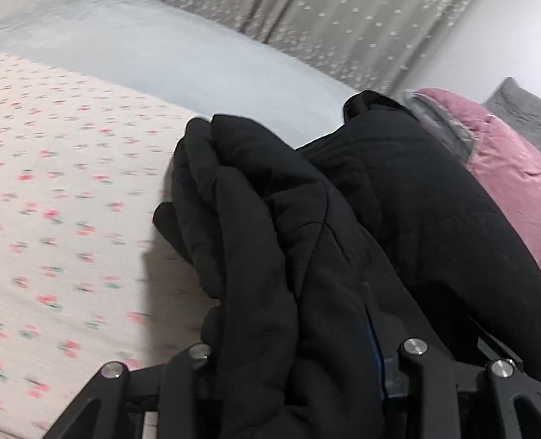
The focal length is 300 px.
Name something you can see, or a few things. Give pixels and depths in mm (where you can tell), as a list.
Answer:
- floral bedsheet (25, 203)
- large black padded garment (299, 261): 112 mm

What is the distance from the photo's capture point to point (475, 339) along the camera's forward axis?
4.99 inches

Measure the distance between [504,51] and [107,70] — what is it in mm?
2192

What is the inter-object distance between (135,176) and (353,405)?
0.938 feet

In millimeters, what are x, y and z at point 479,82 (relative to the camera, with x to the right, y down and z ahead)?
(1368, -931, 1492)

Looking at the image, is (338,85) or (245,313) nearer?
(245,313)

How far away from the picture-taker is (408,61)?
77.78 inches

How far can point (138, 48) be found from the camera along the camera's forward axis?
1.757 feet

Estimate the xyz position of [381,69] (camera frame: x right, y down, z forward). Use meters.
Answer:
(0.840, -1.187, 2.023)

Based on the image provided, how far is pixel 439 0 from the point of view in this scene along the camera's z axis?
5.187ft

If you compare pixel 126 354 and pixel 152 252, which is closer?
pixel 126 354

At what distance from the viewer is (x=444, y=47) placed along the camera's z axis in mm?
1861

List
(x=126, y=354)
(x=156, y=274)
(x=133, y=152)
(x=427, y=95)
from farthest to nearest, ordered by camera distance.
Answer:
(x=427, y=95) > (x=133, y=152) > (x=156, y=274) > (x=126, y=354)

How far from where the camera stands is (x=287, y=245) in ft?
0.39

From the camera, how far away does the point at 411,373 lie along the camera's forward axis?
7.0 centimetres

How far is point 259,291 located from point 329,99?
90.9 cm

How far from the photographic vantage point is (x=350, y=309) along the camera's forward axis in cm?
9.6

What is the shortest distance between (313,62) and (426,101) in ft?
4.07
